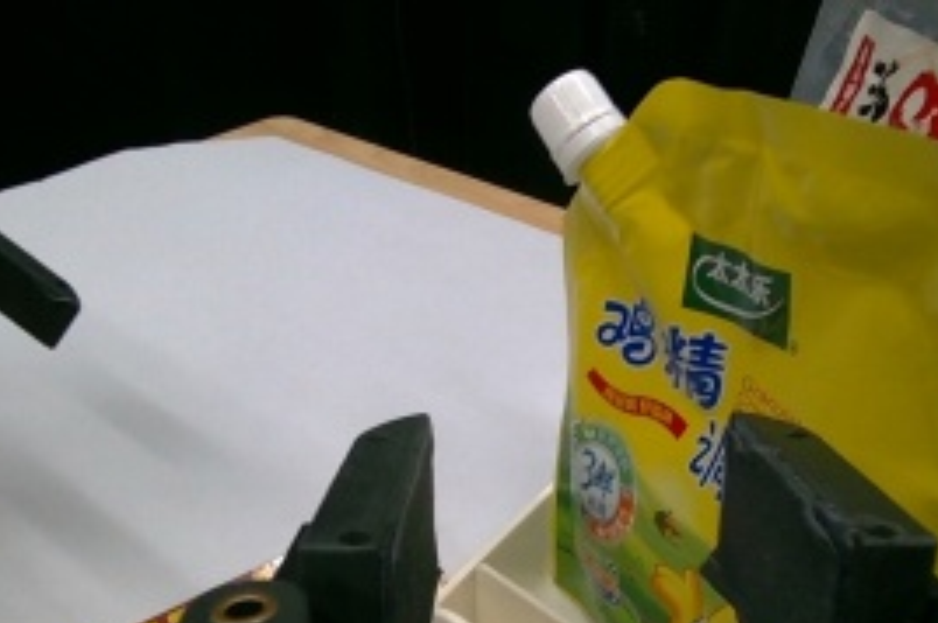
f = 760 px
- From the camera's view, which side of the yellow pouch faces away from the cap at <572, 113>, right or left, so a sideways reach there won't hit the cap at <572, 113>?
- right
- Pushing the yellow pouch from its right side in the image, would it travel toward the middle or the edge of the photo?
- the middle
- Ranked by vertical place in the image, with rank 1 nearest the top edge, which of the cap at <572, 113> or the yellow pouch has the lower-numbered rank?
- the cap
